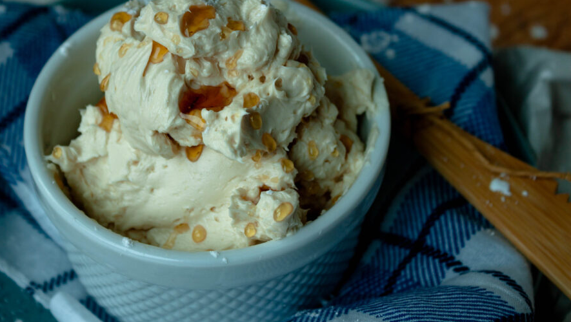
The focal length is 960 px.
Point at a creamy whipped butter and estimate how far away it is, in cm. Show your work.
Location: (213, 124)
Edges: (55, 148), (375, 105)
Apparent size = √((375 - 55)² + (148 - 105)²) = 323 px
True size ≈ 8.2 cm
Distance = focal length × true size / apparent size = 960 × 8.2 / 323 = 24.4 cm
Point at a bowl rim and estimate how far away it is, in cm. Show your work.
Location: (179, 255)
Edges: (28, 165), (380, 173)
Apparent size = √((380 - 28)² + (173 - 165)²) = 352 px
True size ≈ 9.1 cm
Distance = focal length × true size / apparent size = 960 × 9.1 / 352 = 24.8 cm
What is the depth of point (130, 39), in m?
0.250
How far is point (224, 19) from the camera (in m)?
0.243
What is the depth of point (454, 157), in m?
0.292
